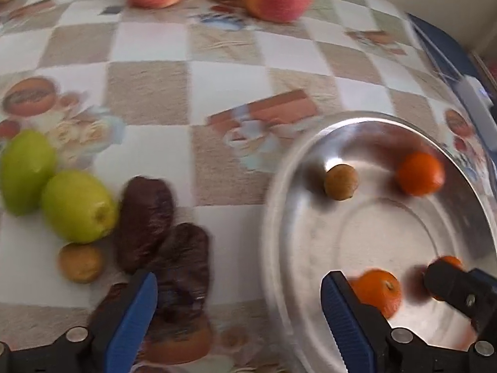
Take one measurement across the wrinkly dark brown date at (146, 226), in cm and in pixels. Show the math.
Real span ≈ 2.7 cm
Edges: (118, 221), (167, 231)
Span in pixels = √((167 - 118)² + (231 - 221)²) = 50 px
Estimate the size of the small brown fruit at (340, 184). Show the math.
Real span ≈ 2.6 cm
Edges: (340, 163), (340, 200)
Span in pixels = 200 - 163 = 37 px
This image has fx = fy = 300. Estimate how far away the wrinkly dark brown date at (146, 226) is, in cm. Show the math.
Distance from the camera = focal length · real span / span in pixels = 300 · 2.7 / 50 = 16.2 cm
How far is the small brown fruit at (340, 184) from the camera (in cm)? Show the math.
Distance from the camera = focal length · real span / span in pixels = 300 · 2.6 / 37 = 21.1 cm
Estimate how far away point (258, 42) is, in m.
0.264
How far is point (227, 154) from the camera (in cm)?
21.1
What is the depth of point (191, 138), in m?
0.209
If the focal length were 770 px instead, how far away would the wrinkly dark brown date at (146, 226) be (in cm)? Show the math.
Distance from the camera = focal length · real span / span in pixels = 770 · 2.7 / 50 = 41.6 cm
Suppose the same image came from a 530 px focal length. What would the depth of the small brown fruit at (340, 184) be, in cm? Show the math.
Distance from the camera = focal length · real span / span in pixels = 530 · 2.6 / 37 = 37.2 cm
